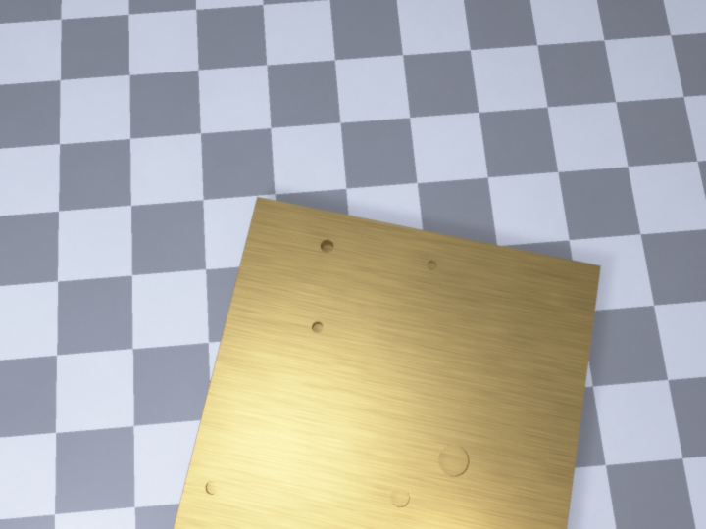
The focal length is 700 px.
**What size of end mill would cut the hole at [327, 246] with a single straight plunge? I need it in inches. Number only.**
0.3

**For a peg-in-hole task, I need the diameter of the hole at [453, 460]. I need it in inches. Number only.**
0.7

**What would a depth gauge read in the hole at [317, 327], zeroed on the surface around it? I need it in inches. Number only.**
0.4

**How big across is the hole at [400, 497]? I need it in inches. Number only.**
0.4

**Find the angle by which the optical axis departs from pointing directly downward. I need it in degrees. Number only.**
13

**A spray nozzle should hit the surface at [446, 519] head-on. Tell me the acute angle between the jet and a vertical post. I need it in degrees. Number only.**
0

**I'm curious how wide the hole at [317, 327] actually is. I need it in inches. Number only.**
0.3

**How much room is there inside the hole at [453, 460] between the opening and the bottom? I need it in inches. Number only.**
0.2

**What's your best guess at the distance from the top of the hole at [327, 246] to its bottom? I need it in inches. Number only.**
0.5

